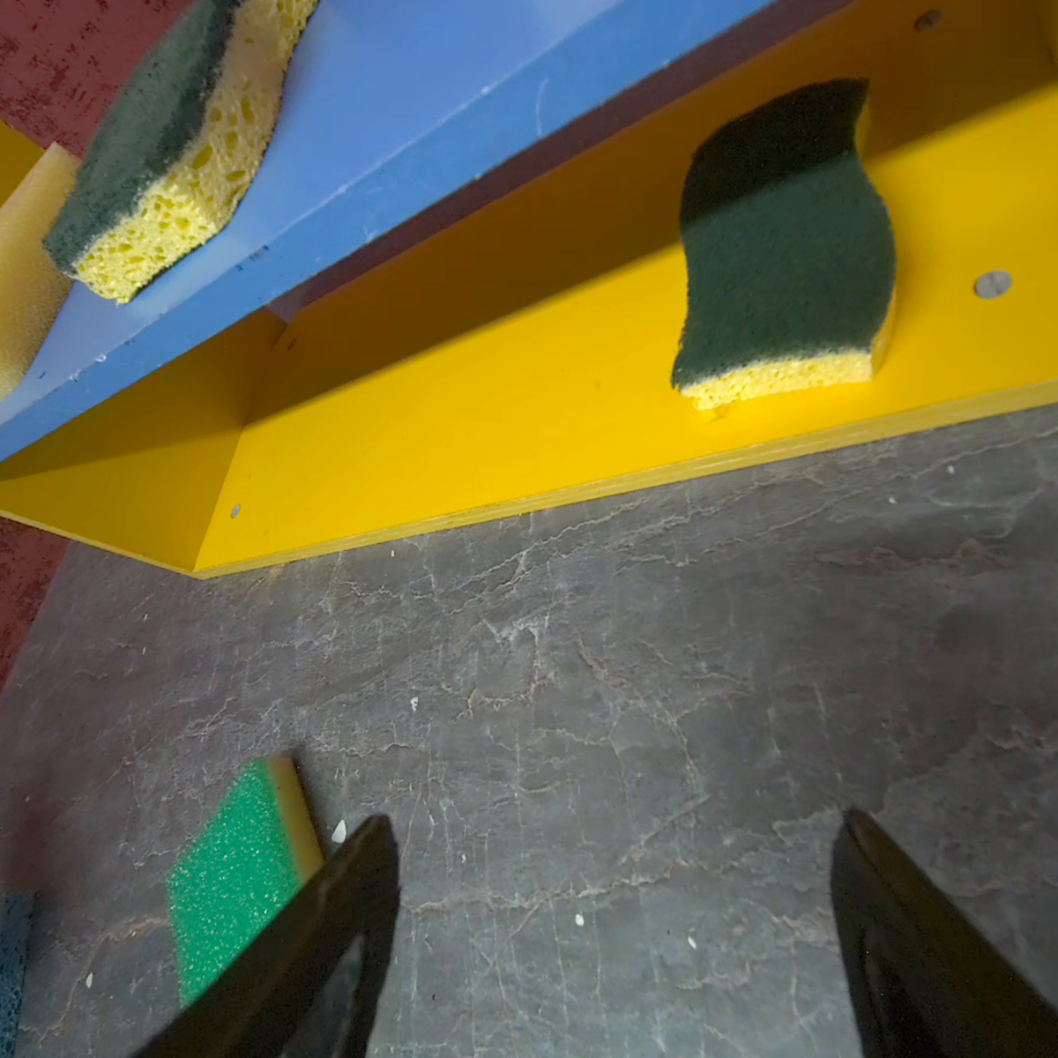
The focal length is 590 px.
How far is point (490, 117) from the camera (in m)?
0.11
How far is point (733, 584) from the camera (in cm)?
20.4
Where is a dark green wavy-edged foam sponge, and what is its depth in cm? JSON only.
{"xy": [788, 244], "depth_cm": 19.6}
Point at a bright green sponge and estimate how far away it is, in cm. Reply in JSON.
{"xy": [254, 853], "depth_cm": 24.8}
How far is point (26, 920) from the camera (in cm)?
35.8
